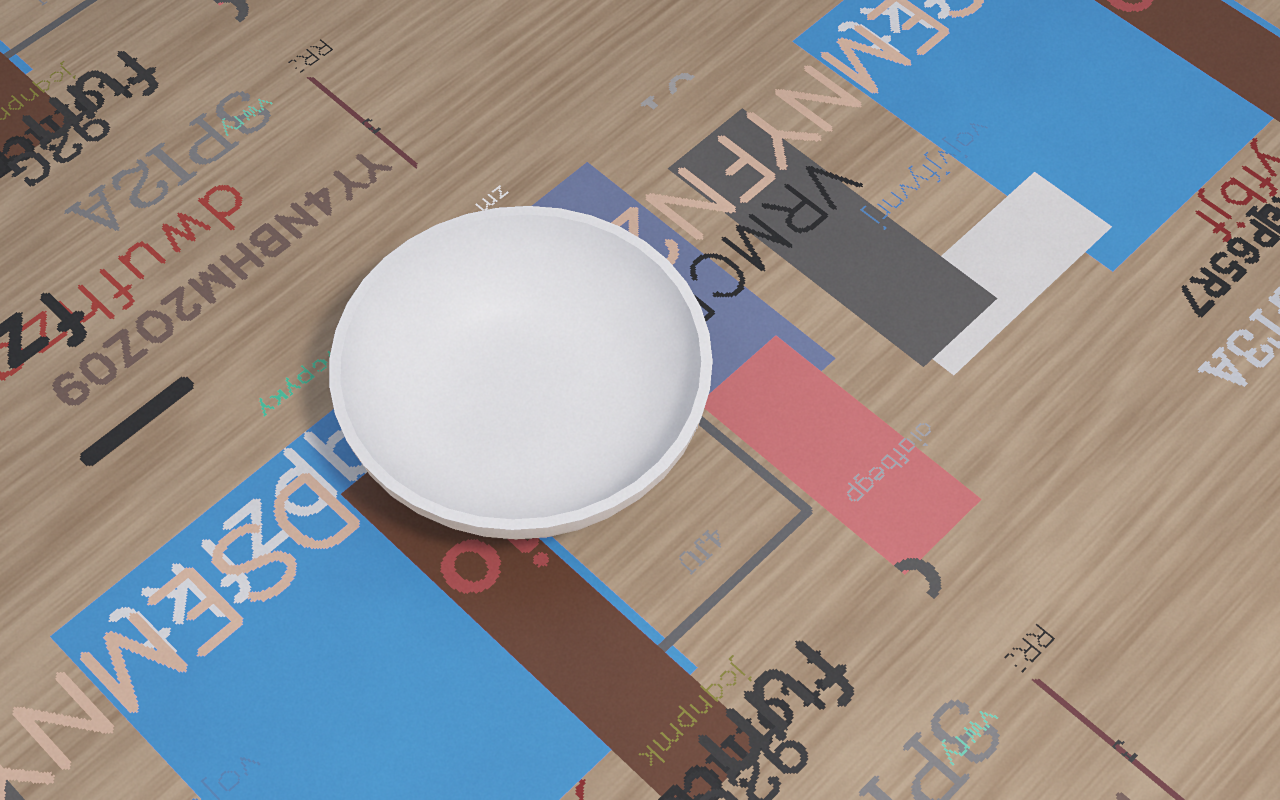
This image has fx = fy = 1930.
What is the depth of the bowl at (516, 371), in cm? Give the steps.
Actual size ≈ 10.2 cm
Edge pixels: (330, 356), (709, 388)
Size in pixels = √((709 - 330)² + (388 - 356)²) = 380 px
Depth = focal length × actual size / size in pixels = 1930 × 10.2 / 380 = 51.8 cm
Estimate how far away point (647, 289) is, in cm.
54.2
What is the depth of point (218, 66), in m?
0.612
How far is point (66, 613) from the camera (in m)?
0.513
